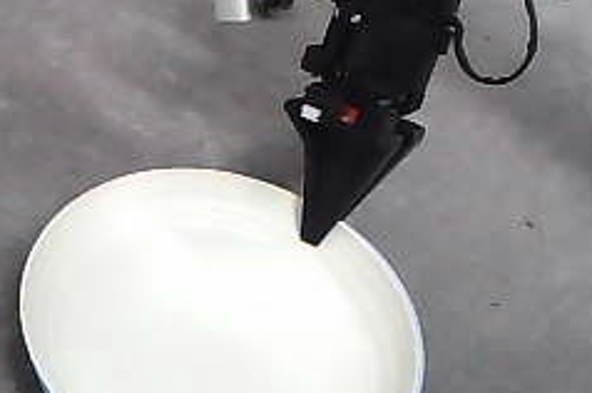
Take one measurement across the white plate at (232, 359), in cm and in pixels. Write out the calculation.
Real span ~ 19.8 cm
Opposite edges: (26, 338), (419, 338)
Apparent span = 419 - 26 = 393 px
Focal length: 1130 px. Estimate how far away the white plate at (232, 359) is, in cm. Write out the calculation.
Depth = focal length * real span / apparent span = 1130 * 19.8 / 393 = 56.9 cm
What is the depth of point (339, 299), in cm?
60.7
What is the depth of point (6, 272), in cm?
61.1
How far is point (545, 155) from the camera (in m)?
0.737
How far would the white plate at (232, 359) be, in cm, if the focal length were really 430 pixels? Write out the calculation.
Depth = focal length * real span / apparent span = 430 * 19.8 / 393 = 21.7 cm
